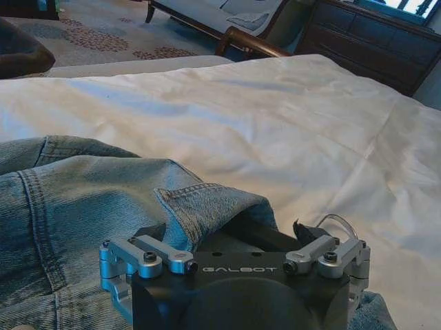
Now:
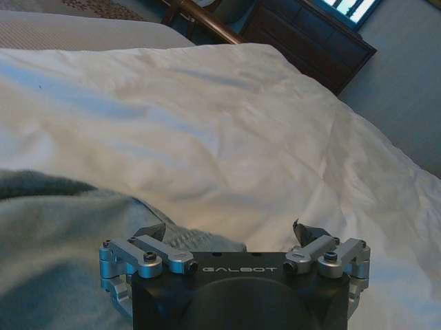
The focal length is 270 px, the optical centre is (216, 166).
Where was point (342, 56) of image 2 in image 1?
[410, 55]
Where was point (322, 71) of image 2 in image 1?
[387, 74]
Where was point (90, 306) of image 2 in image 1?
[131, 225]
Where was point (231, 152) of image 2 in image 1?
[265, 138]
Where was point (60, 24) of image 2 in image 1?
[130, 66]
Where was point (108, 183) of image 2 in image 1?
[154, 157]
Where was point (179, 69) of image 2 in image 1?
[220, 79]
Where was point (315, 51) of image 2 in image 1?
[377, 55]
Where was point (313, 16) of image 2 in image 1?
[369, 21]
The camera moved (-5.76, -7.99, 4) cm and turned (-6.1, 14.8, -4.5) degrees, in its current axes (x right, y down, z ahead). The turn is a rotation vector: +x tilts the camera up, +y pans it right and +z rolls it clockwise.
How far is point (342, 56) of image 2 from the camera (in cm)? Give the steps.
Match in image 1: (410, 55)
Lens distortion: small
Without the rotation = (410, 55) rotated by (6.1, -14.8, 4.5) degrees = (333, 50)
Shift in x = 333 - 342 = -9 px, too small to triangulate
Estimated depth ~ 248.5 cm
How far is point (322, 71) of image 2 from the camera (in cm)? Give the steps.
Match in image 1: (387, 74)
Lens distortion: small
Without the rotation = (387, 74) rotated by (6.1, -14.8, 4.5) degrees = (313, 64)
Shift in x = 313 - 322 = -9 px, too small to triangulate
Estimated depth ~ 258.8 cm
